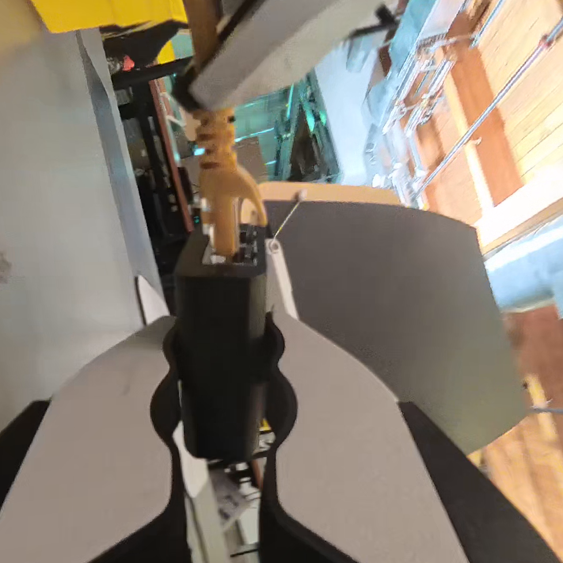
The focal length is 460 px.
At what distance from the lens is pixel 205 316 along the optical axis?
0.103 m

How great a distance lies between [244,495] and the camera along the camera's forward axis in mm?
2272

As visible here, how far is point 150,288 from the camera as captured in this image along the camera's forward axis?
503 millimetres

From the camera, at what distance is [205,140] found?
103mm

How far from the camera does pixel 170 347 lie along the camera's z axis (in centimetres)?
10.9

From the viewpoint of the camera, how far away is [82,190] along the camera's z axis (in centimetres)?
33.7

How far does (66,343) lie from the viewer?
0.215 m

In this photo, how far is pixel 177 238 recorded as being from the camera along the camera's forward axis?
2.608 m

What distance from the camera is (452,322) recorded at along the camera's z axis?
0.588m
